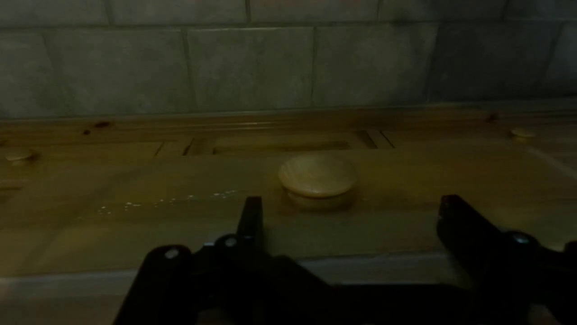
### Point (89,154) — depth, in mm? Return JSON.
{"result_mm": 646}

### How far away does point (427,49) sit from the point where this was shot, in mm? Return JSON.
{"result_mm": 826}

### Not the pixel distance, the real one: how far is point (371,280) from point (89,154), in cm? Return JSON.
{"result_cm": 65.4}

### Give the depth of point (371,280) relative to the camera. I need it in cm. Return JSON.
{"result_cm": 16.0}

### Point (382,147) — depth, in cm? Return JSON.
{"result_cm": 67.3}

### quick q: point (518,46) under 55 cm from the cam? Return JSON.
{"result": false}

